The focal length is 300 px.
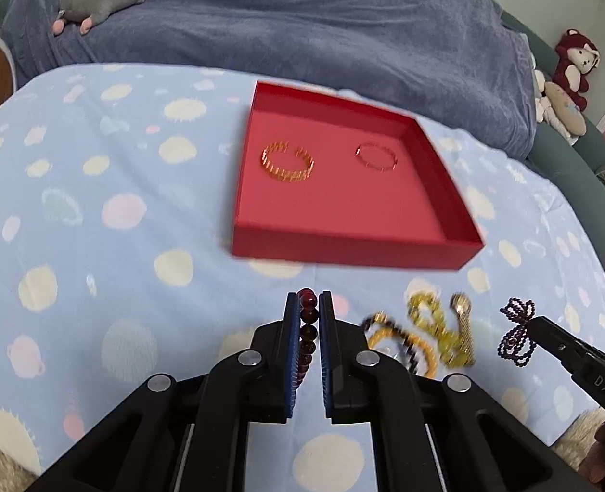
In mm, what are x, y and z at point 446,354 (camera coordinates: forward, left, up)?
(235, -130, -101)

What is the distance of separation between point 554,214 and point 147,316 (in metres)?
0.717

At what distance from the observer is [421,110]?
2.937 feet

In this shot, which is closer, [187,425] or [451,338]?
[187,425]

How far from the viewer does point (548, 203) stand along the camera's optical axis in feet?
1.602

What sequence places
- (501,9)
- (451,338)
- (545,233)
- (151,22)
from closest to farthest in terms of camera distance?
(451,338), (545,233), (151,22), (501,9)

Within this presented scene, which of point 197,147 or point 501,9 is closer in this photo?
point 197,147

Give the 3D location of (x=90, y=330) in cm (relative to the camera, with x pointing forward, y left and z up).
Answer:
(17.5, 16.0, -6.7)

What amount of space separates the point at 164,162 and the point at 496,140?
1221 mm

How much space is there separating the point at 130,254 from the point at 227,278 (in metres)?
0.088

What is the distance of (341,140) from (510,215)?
309 mm

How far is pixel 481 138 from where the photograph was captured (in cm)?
97.1

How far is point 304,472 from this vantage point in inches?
6.30

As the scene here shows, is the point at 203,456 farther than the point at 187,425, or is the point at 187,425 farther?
the point at 187,425

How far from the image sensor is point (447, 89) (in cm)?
87.8

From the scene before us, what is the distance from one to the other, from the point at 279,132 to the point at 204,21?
29.81 inches

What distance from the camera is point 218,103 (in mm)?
379

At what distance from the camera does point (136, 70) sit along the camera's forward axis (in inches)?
15.66

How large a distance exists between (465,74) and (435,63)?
16.3cm

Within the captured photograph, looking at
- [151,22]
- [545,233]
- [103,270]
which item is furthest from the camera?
[151,22]

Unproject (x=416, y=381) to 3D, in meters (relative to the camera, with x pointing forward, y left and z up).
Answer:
(0.073, -0.032, -0.039)

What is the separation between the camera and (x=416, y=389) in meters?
0.068

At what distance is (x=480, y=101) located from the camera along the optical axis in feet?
2.996
